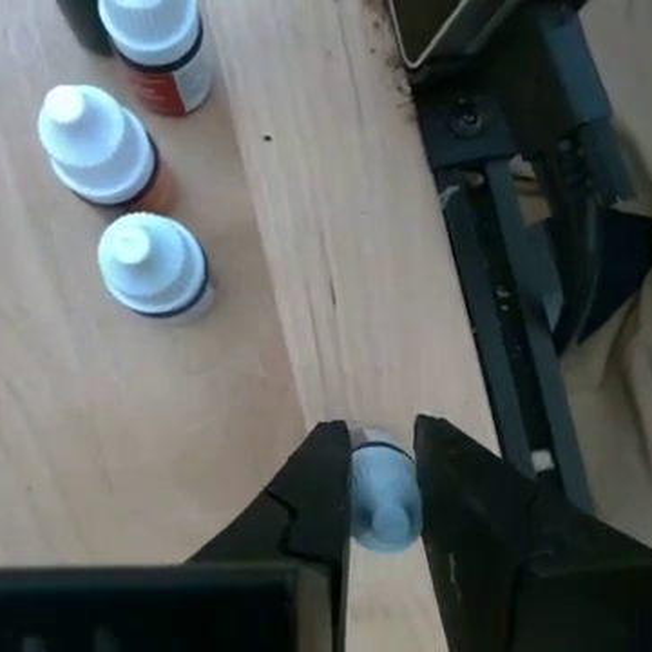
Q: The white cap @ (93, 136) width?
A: 2.3 cm
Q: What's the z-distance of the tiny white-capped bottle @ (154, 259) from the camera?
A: 9.3 cm
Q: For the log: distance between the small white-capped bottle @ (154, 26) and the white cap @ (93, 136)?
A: 2.5 cm
